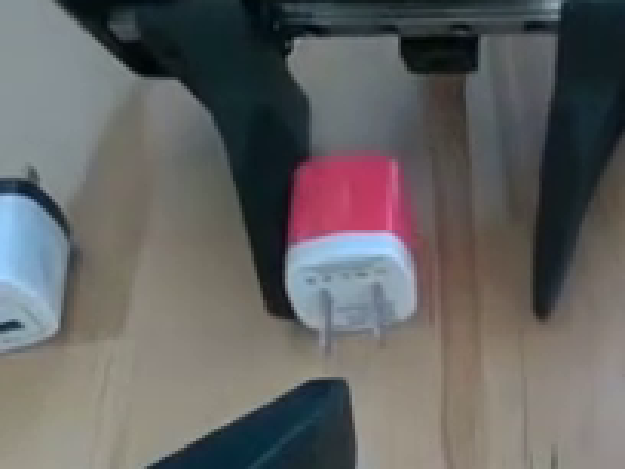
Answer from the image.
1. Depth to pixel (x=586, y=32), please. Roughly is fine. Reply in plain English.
From the lens, pixel (x=586, y=32) is about 23 cm away.
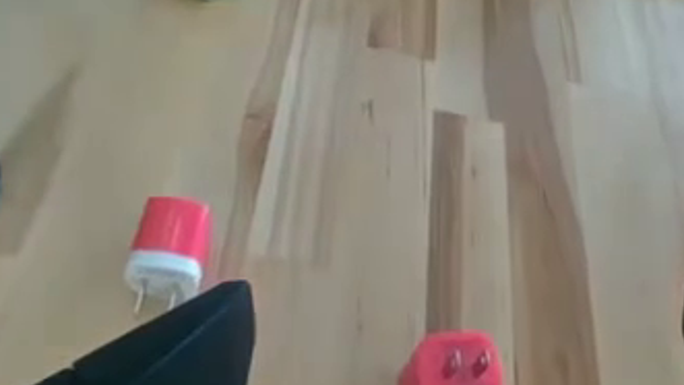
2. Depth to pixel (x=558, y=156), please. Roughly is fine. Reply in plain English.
From the lens, pixel (x=558, y=156) is about 39 cm away.
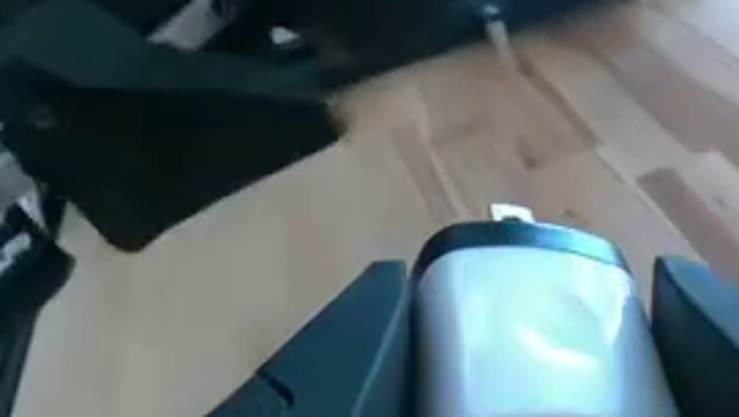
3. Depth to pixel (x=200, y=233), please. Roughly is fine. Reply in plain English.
From the lens, pixel (x=200, y=233) is about 52 cm away.
